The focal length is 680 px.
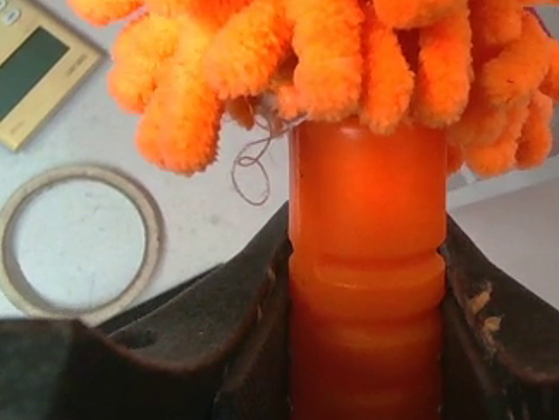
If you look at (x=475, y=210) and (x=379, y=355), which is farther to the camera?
(x=475, y=210)

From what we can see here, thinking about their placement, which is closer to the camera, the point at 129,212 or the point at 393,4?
the point at 393,4

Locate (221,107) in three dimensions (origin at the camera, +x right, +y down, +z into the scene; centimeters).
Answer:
(-0.7, -1.3, 8.9)

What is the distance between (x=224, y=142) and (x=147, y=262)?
0.090 metres

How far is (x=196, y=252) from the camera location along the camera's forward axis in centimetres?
44.1

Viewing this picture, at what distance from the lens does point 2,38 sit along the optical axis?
0.422m

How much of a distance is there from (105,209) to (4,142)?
0.069m

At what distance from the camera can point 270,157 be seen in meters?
0.455

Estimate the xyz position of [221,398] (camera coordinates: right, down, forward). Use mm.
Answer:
(-5, 17, 64)

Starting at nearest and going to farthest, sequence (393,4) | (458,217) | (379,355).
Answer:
(393,4) → (379,355) → (458,217)

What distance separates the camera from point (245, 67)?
82mm

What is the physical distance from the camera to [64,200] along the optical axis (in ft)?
1.416

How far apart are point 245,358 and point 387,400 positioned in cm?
3.5

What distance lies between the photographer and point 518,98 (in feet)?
0.312

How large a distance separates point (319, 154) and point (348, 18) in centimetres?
2.4

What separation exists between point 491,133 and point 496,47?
0.013 metres

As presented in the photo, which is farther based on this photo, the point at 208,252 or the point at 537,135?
the point at 208,252

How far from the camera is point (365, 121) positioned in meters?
0.087

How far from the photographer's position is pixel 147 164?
44.1 cm

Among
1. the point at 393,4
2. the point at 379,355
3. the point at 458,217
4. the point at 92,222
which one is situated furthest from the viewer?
the point at 458,217

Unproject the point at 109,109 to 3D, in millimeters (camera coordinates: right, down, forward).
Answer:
(-106, -64, 442)

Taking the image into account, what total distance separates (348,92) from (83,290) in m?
0.373

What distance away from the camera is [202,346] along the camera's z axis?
0.075 meters
